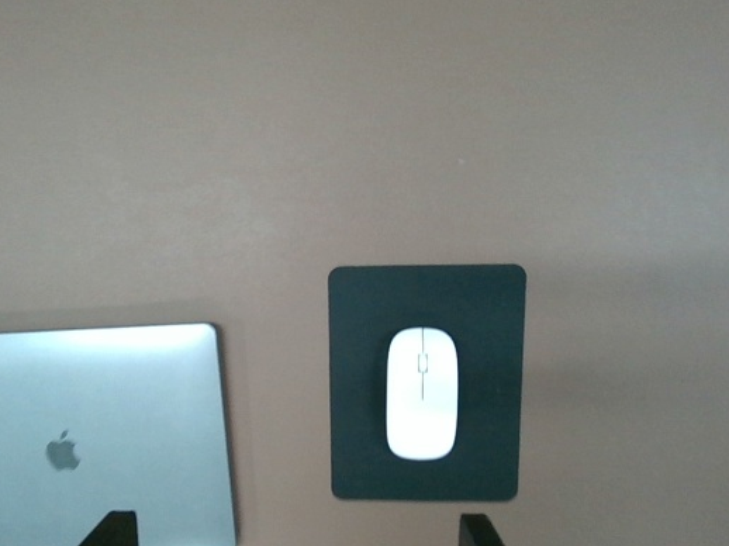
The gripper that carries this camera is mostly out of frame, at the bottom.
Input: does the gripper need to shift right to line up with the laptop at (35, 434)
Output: no
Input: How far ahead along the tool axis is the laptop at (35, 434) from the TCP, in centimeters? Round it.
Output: Ignoring sideways offset, the laptop at (35, 434) is ahead of the fingertips along the gripper's axis by 32 cm.
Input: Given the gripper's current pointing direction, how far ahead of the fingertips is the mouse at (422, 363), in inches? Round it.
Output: Moving straight along its axis, the tool tip reaches the level of the mouse at (422, 363) after 11 in.
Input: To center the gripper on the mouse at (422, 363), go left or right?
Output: To bring the tool in line with the mouse at (422, 363), nudge it right.
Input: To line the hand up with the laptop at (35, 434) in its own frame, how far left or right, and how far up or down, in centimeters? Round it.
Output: To line the gripper up with the laptop at (35, 434) in its own frame, it should move 26 cm to the left and 6 cm down.
